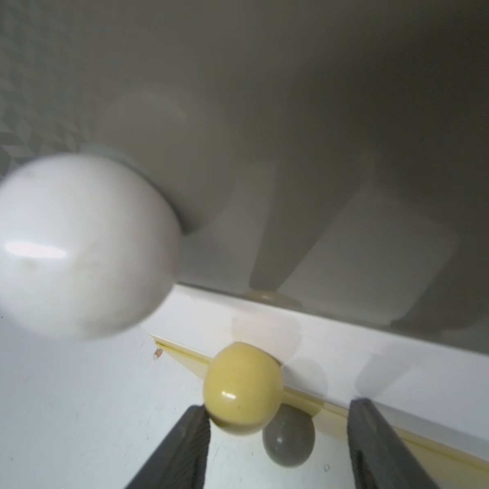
Q: how far are the fingertips from the yellow knob at (x=243, y=387)? (Unit: millimetres) Number only.
15
